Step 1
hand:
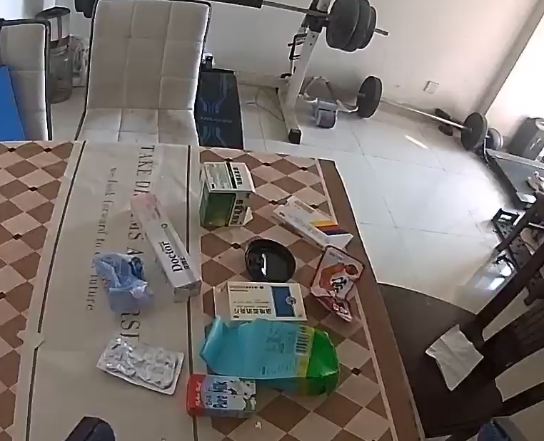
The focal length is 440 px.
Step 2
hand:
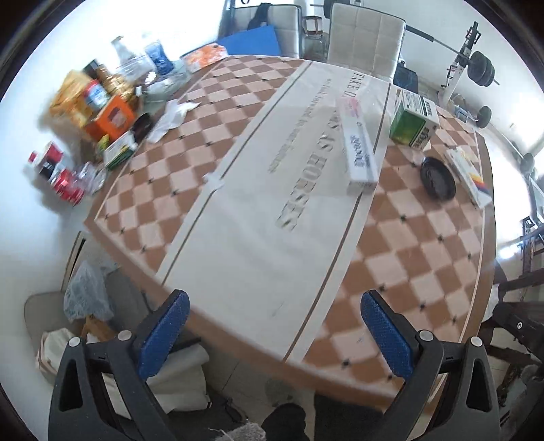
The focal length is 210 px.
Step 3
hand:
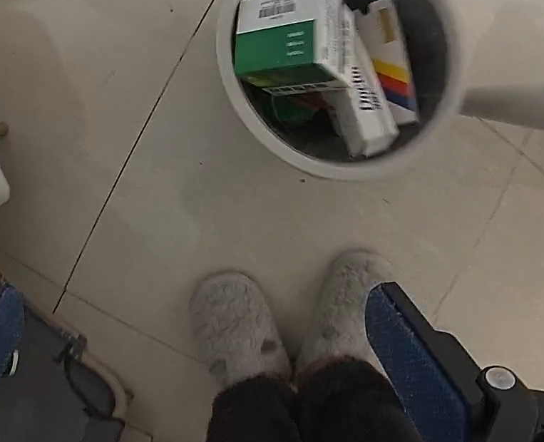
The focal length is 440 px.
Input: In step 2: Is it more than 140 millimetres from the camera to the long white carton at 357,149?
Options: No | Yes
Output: Yes
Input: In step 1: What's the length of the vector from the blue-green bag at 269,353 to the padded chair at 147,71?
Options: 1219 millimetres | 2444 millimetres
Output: 1219 millimetres
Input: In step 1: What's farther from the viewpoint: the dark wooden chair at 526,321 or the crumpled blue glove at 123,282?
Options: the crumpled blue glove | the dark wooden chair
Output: the dark wooden chair
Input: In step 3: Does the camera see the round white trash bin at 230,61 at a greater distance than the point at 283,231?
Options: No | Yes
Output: No
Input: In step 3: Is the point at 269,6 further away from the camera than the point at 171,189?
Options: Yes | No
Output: No
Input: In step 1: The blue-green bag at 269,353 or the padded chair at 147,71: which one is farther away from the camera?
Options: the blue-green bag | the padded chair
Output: the padded chair
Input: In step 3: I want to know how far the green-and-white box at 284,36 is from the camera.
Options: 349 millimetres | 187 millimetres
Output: 349 millimetres
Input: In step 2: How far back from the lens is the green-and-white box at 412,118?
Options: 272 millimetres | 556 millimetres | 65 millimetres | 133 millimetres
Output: 272 millimetres
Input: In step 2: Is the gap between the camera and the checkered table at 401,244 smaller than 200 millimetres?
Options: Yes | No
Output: No
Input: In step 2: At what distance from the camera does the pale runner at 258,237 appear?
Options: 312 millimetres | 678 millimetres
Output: 312 millimetres
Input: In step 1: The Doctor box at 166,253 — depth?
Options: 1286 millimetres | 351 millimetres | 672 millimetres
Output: 672 millimetres
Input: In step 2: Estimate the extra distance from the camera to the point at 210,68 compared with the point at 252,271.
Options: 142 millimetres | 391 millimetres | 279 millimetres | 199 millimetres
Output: 199 millimetres
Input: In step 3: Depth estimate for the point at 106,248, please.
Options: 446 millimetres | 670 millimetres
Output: 670 millimetres
